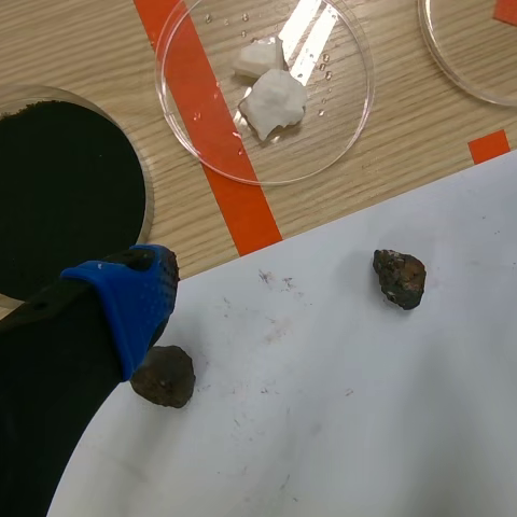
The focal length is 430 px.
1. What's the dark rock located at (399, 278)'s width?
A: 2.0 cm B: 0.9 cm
A
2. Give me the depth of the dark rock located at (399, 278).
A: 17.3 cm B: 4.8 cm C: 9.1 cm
A
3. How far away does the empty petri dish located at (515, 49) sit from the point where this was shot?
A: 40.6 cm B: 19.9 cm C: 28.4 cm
B
